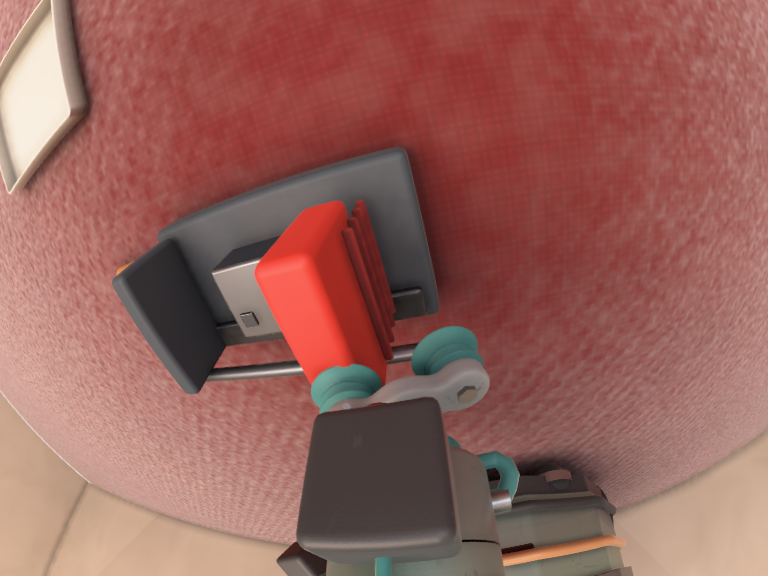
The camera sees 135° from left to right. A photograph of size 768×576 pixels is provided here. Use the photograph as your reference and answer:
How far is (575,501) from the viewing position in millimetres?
348

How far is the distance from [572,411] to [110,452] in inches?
45.84

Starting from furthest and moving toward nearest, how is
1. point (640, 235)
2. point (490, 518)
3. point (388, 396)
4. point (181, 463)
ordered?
point (181, 463)
point (640, 235)
point (388, 396)
point (490, 518)

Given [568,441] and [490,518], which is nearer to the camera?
[490,518]

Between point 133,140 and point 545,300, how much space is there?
0.42 m

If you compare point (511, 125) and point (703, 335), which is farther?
point (703, 335)

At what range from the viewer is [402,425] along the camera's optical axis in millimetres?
67

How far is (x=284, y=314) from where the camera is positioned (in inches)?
4.80

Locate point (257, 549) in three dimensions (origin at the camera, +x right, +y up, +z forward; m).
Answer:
(-0.457, -0.945, 0.844)

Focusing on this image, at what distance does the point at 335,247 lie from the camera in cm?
14.0

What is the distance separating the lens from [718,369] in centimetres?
33.2

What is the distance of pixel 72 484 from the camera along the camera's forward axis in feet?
3.30

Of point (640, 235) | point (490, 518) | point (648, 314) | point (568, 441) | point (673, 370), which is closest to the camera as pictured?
point (490, 518)

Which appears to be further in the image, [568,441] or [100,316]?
[568,441]

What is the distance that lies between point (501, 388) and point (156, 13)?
1.693 ft

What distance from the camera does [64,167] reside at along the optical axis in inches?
8.84

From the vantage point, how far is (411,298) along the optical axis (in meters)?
0.24

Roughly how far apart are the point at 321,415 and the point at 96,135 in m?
0.36

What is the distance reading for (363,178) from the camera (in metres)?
0.20

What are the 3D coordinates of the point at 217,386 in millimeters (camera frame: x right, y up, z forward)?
(-221, -131, 379)

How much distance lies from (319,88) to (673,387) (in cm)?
60.2

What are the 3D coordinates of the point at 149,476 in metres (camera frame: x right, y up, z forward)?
(-0.699, -0.562, 0.675)

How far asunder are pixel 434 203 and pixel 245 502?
0.81m
